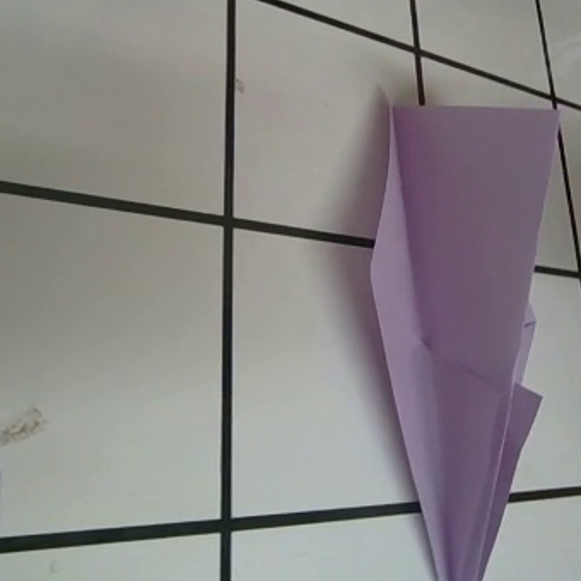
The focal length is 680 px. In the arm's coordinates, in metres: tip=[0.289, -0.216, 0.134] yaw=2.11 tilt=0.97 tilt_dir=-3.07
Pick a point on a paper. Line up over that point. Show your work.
Paper: pixel (467, 183)
Where the gripper would land: (54, 453)
Error right in the image ~ 0.145 m
Error up in the image ~ 0.103 m
Image right, in the arm's axes = (cos(yaw), sin(yaw)) = (cos(2.11), sin(2.11)) = (-0.513, 0.858)
Image up, in the arm's axes = (-sin(yaw), cos(yaw)) = (-0.858, -0.513)
Move = error right * image right + error up * image up = 0.145 * (-0.513, 0.858) + 0.103 * (-0.858, -0.513) = (-0.163, 0.072) m
Goal = tip + move = (0.289, -0.216) + (-0.163, 0.072) = (0.126, -0.144) m
Distance to move = sqrt((-0.163)**2 + 0.072**2) = 0.178 m
Lined up to begin with (within 0.02 m)? 0.178 >= 0.02, so no
